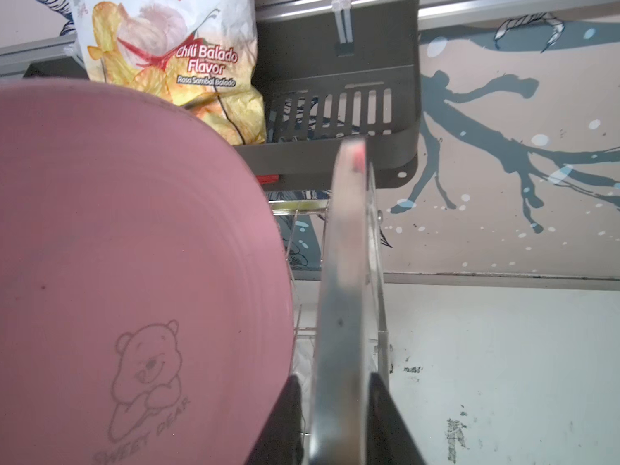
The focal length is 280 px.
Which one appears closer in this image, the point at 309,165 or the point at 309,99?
the point at 309,165

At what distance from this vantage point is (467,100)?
0.31 metres

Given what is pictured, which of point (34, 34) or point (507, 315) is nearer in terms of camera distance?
point (34, 34)

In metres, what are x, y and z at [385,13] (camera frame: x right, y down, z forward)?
(0.061, -0.166, 0.218)

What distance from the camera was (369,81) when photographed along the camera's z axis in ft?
0.86

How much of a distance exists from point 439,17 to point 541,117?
18.7 centimetres

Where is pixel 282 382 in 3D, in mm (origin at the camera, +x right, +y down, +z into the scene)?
(-12, 67, 136)

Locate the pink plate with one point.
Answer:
(110, 263)

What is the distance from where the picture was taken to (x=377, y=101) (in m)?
0.25

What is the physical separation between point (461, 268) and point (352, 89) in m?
0.40

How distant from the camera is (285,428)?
7.1cm

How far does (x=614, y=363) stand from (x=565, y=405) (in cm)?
9.9

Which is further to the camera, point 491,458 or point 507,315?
point 507,315

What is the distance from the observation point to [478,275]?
502mm

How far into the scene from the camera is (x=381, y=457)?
63 millimetres

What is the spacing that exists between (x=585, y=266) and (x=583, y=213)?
0.13m

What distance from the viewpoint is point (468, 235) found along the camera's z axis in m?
0.45

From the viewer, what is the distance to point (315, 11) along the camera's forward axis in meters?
0.23
